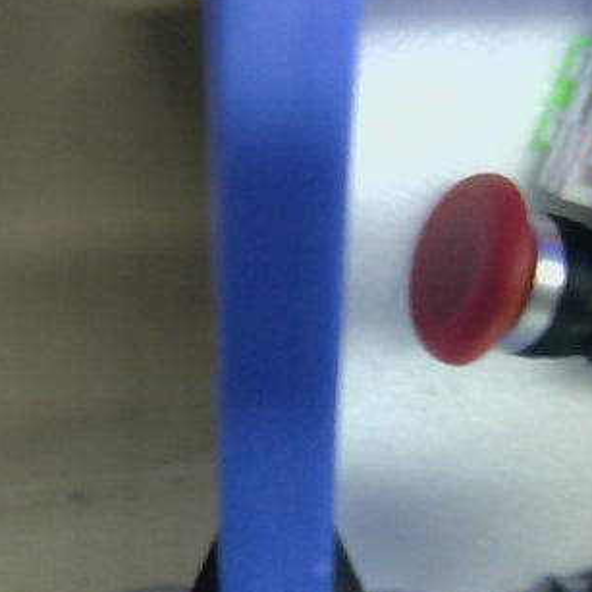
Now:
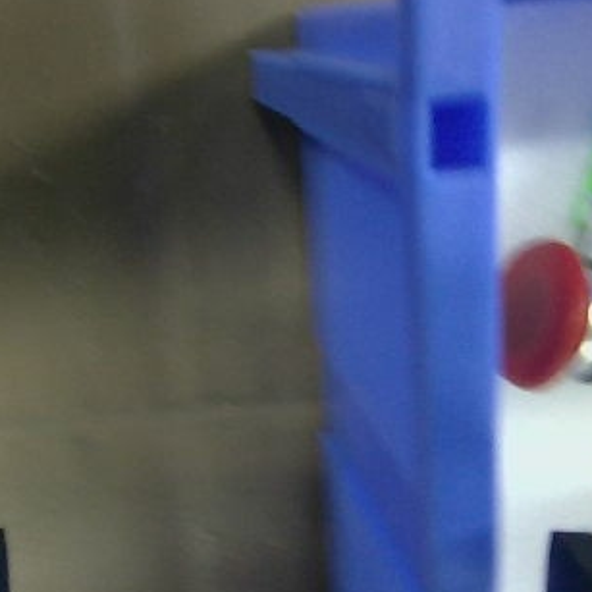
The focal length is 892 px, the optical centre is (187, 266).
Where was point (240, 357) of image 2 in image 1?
[196, 375]
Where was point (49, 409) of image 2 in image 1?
[0, 424]
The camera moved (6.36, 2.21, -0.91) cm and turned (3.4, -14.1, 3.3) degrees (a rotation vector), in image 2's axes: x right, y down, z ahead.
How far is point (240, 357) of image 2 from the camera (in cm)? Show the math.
In image 1: (196, 375)
Lens distortion: small
Without the rotation = (196, 375) rotated by (-3.4, 14.1, -3.3) degrees = (430, 427)
Shift in x = 430 - 240 = 190 px
Pixels from centre = 430 - 187 = 243 px
Depth = (focal length * move right - pixels from centre * move ahead) / shift = (892 * 6.36 - 243 * (-0.91)) / 190 = (5673.12 - (-221.13)) / 190 = 5894.25 / 190 = 31.0 cm
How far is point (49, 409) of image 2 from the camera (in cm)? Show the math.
In image 1: (0, 424)
Lens distortion: small
Without the rotation = (0, 424) rotated by (-3.4, 14.1, -3.3) degrees = (232, 480)
Shift in x = 232 - 49 = 183 px
Pixels from centre = 232 - 187 = 45 px
Depth = (focal length * move right - pixels from centre * move ahead) / shift = (892 * 6.36 - 45 * (-0.91)) / 183 = (5673.12 - (-40.95)) / 183 = 5714.07 / 183 = 31.2 cm
